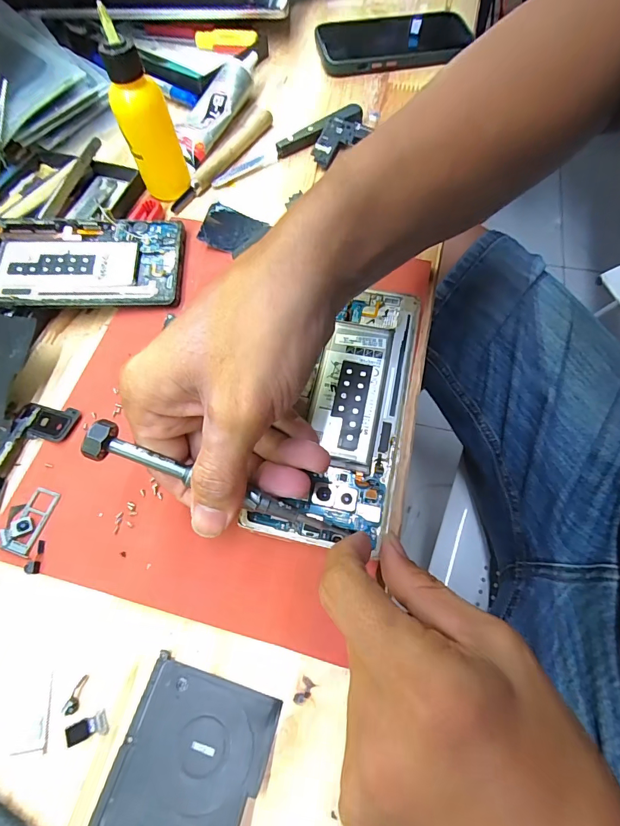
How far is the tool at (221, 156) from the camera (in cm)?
31.8
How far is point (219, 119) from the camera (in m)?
0.321
